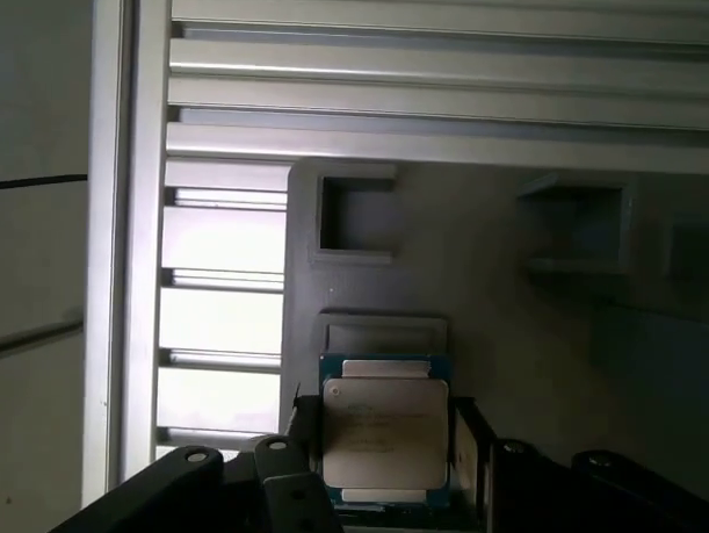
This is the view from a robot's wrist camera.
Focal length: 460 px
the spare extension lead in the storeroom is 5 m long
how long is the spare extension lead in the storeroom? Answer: it's 5 m long.
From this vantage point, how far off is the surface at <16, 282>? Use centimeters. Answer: The depth is 104.6 cm.
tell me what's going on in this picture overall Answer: a black gripper at the bottom has a square, silvery processor chip between its jaws. behind it is a dark grey plate with raised slots, resting on a ribbed silver metal surface. bright light reflects off the metal on the left.
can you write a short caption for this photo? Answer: A black gripper holds a computer processor over a grey plate with slots.
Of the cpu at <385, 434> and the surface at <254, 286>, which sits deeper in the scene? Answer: The surface at <254, 286>.
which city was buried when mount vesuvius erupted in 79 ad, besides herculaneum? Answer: pompeii was buried in that eruption.
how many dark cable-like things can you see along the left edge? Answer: there are two.
